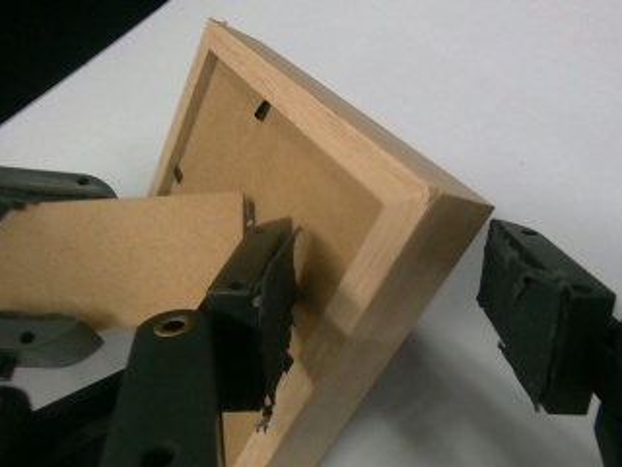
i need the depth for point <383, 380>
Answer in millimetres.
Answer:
Around 149 mm.
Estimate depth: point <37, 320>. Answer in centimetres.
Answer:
Around 11.4 cm.
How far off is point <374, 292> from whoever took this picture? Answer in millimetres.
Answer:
Around 73 mm.
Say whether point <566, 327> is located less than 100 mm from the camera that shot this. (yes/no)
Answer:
Yes.
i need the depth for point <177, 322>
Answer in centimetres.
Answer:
Around 7.0 cm.
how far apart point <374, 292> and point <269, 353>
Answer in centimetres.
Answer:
Around 2.1 cm.
